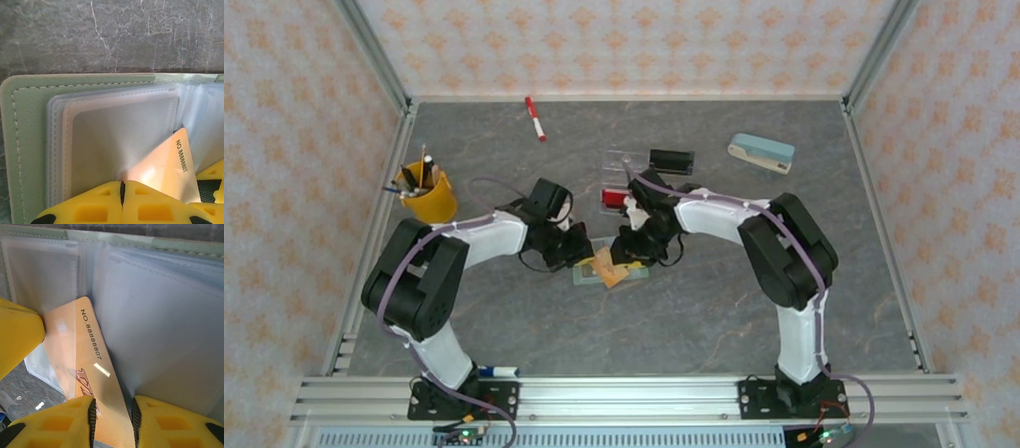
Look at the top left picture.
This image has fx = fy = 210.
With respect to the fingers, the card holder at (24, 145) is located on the left.
